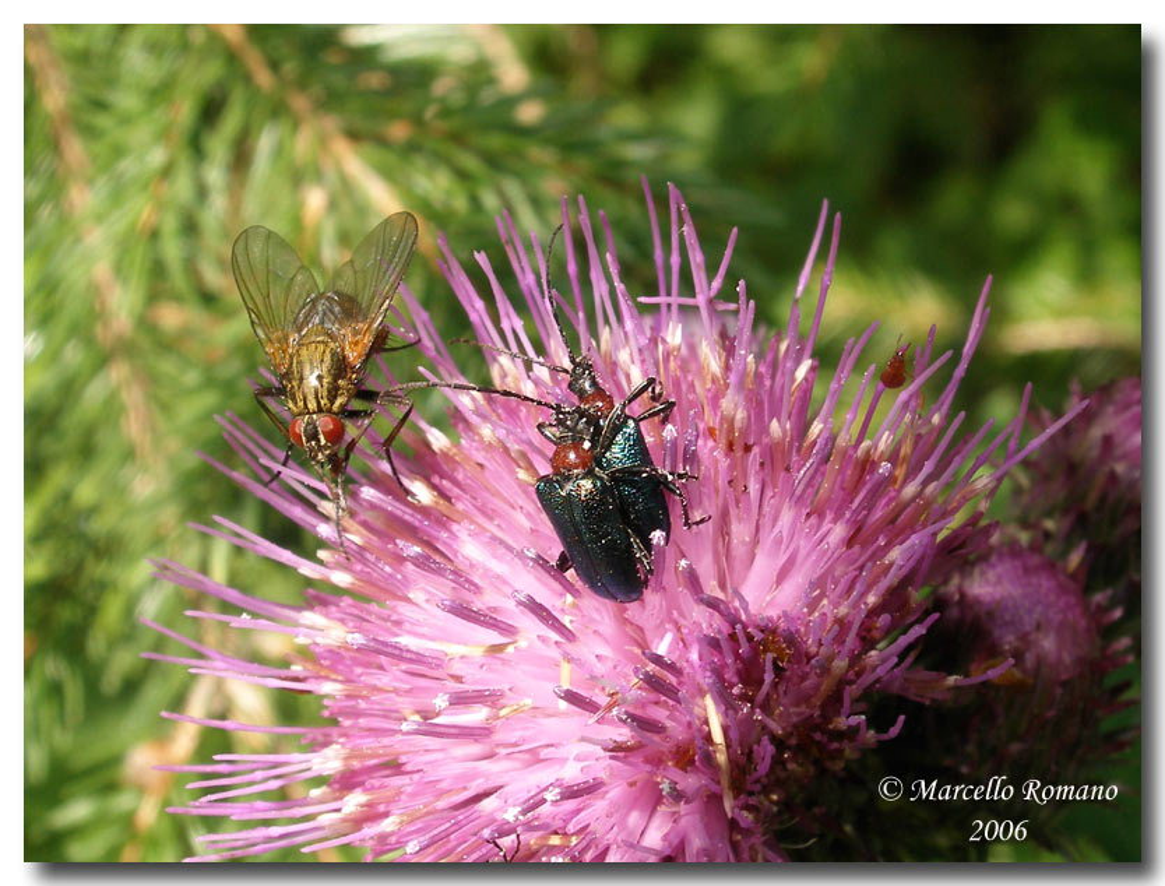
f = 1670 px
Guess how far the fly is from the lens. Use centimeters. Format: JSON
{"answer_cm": 8.0}
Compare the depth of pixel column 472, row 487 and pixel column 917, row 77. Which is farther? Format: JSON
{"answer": "pixel column 917, row 77"}
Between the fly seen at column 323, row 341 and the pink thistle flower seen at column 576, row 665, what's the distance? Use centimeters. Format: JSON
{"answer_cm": 2.1}
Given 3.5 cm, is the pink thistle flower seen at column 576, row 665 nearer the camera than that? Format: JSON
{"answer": false}
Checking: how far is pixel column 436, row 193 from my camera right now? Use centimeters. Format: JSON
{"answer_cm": 8.8}
